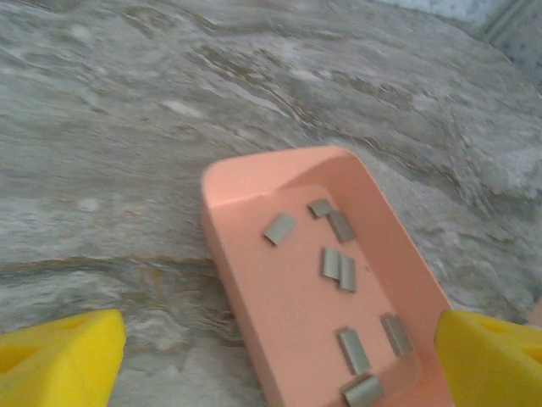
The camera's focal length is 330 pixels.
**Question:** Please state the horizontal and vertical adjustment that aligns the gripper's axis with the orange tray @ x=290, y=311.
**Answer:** It's 0.8 cm right and 8.7 cm down in the gripper's frame.

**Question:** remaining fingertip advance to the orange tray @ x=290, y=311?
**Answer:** 9.9 cm in the pointing direction.

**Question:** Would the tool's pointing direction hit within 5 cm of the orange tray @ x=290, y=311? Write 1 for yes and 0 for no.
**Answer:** 0

